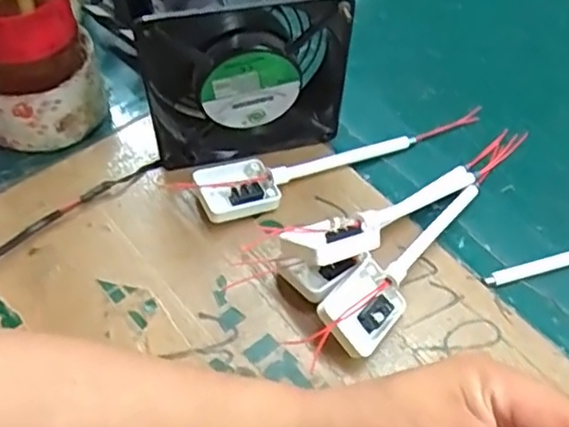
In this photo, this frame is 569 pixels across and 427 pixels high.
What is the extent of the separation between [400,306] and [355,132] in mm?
139

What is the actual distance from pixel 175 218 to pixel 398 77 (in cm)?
20.0

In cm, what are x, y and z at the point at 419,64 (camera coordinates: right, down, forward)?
(10.5, -11.6, 48.9)

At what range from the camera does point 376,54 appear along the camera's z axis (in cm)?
48.2

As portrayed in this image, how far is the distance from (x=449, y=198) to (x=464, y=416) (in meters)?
0.20

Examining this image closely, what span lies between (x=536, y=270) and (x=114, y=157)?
283 millimetres

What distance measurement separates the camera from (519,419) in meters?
0.23

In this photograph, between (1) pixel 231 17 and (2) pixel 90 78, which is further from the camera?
(2) pixel 90 78

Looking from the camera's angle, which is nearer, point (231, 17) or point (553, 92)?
point (231, 17)

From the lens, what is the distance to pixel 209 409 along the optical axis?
0.849ft

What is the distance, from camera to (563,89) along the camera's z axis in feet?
1.59

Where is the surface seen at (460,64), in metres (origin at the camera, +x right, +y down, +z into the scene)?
(0.140, -0.119, 0.500)

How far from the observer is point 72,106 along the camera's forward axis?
408mm

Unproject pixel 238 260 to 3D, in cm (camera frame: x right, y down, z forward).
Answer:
(-2.8, 2.8, 37.8)

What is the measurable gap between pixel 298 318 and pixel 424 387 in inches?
5.24

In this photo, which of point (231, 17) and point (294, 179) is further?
point (294, 179)

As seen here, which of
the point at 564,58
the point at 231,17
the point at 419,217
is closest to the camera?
the point at 231,17

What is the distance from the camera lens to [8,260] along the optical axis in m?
0.38

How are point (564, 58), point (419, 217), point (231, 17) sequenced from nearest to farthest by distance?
1. point (231, 17)
2. point (419, 217)
3. point (564, 58)

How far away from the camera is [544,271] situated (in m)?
0.38

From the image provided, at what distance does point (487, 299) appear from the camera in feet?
1.22

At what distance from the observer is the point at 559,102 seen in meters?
0.47

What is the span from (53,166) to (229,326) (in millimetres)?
162
